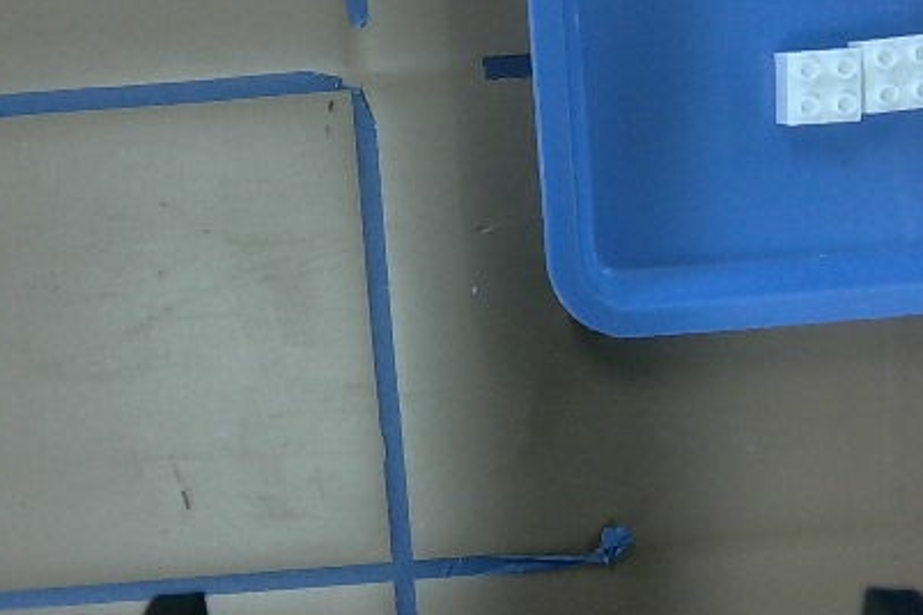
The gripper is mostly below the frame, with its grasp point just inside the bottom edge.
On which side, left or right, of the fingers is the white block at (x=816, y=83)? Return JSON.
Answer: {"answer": "right"}
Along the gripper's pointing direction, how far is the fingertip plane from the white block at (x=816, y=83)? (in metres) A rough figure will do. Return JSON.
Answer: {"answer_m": 0.32}
